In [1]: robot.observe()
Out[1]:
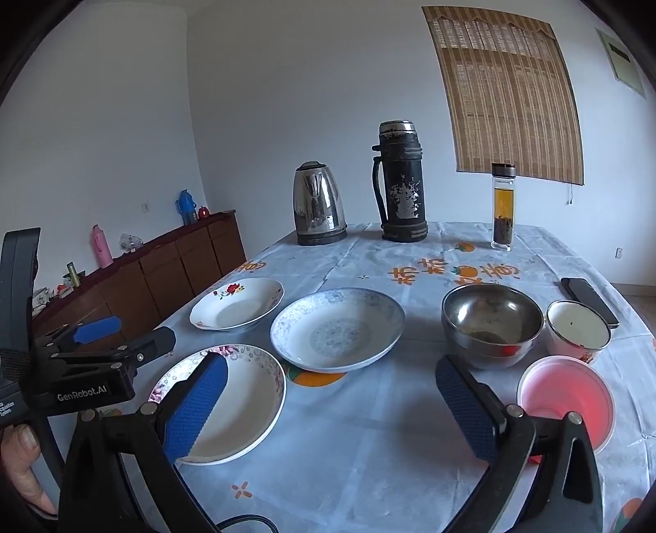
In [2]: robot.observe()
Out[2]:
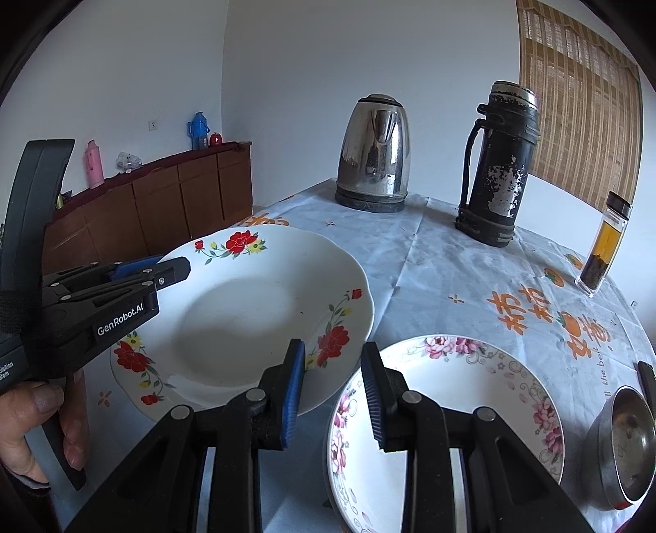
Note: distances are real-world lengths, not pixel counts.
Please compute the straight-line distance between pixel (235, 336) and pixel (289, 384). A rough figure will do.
3in
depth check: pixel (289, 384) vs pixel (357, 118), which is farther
pixel (357, 118)
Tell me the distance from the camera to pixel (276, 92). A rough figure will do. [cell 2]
65in
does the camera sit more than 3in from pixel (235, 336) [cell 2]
yes
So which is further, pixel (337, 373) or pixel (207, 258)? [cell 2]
pixel (207, 258)
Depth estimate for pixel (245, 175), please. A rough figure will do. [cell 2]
85in
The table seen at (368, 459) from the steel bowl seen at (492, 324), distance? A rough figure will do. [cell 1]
8in
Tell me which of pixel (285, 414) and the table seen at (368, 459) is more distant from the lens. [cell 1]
pixel (285, 414)
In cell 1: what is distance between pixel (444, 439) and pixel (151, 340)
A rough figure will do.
10in
